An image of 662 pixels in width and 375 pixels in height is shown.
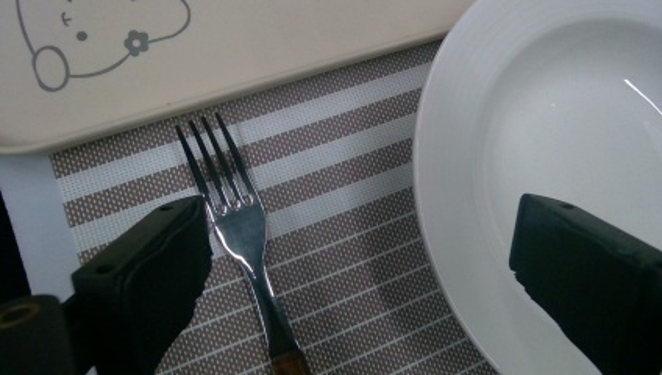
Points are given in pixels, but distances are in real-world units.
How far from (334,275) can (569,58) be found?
0.157 metres

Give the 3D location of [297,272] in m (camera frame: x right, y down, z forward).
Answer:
(-0.015, 0.039, 0.154)

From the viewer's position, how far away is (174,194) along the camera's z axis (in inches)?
5.96

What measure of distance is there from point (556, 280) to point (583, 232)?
1.4 cm

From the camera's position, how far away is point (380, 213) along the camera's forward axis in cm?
16.3

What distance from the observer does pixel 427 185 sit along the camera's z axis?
0.132 metres

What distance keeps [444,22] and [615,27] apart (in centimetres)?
7.9

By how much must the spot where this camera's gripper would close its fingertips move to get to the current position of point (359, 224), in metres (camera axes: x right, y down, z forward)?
(0.005, 0.011, 0.048)

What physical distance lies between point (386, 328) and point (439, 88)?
108 mm

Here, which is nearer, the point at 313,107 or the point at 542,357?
the point at 542,357

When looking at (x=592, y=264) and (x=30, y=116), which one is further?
(x=30, y=116)

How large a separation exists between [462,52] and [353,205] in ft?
0.268

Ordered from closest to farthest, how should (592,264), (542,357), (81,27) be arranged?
(592,264), (542,357), (81,27)

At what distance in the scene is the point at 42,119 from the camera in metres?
0.147

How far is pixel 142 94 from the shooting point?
154mm

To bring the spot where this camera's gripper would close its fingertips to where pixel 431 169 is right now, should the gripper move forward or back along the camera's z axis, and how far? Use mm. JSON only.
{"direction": "forward", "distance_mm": 21}

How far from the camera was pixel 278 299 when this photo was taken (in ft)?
0.495

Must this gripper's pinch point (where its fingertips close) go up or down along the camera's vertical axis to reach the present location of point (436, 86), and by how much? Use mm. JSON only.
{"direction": "up", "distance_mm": 47}

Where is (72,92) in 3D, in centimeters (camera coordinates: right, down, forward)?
(-11.5, -4.2, 15.0)

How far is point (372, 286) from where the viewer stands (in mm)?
157

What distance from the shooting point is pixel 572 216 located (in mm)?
77

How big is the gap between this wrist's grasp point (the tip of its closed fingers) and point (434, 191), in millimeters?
38

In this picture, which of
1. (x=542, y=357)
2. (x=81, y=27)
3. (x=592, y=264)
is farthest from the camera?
(x=81, y=27)

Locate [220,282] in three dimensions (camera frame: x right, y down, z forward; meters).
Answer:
(-0.048, 0.042, 0.149)

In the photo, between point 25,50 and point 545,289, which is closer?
point 545,289

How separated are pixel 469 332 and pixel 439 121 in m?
0.081

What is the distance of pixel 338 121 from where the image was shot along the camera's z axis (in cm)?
16.6
